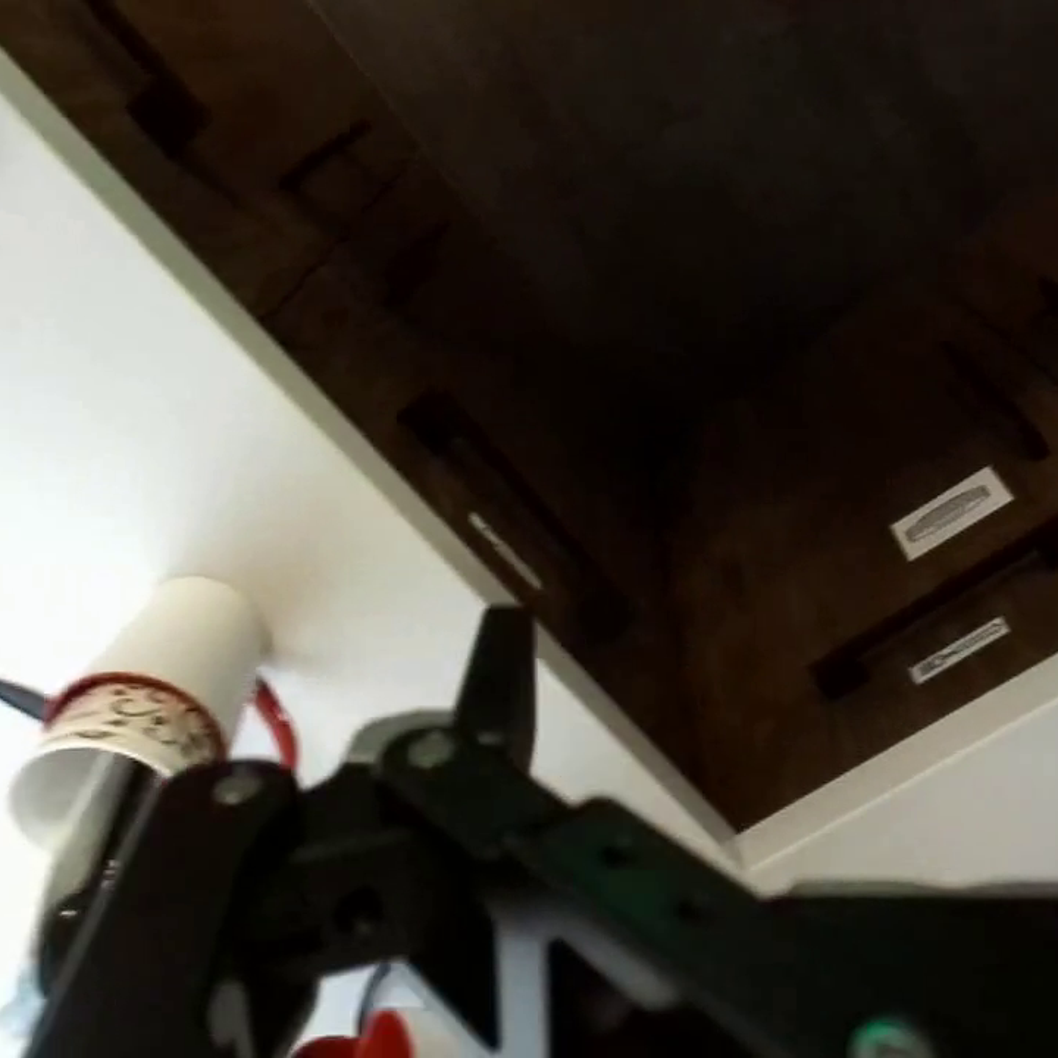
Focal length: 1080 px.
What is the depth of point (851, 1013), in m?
0.073
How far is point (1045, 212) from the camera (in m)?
1.272
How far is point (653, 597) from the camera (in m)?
1.046
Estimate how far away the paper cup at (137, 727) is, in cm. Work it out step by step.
Actual span ≈ 16.3 cm
Edges: (32, 841), (252, 606)
Span in pixels = √((252 - 32)² + (841 - 606)²) = 322 px
Depth = focal length × actual span / span in pixels = 1080 × 16.3 / 322 = 54.7 cm
